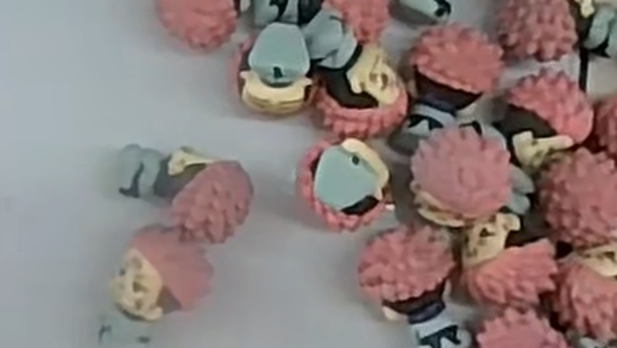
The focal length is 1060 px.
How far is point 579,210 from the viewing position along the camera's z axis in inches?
9.08

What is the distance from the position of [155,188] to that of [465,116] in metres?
0.07

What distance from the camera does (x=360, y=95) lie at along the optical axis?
0.748 ft

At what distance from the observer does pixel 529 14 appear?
0.23m

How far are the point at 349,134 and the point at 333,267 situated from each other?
1.26 inches

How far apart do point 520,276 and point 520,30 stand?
0.176 ft

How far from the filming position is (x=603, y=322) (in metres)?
0.23

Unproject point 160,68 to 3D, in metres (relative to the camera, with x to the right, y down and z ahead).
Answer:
(-0.034, -0.024, 0.243)

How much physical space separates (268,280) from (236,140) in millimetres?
33

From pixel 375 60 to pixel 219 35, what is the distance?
0.116 feet

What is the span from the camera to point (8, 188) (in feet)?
0.78

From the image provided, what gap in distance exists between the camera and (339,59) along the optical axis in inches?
8.89

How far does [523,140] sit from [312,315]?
0.199ft

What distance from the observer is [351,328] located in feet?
0.80

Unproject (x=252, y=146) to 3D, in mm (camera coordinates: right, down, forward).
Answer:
(-13, -6, 243)

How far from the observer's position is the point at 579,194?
0.757 ft

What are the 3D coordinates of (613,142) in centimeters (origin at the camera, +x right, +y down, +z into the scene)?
(6.6, -0.7, 23.7)

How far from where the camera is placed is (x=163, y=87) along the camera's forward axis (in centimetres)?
24.3
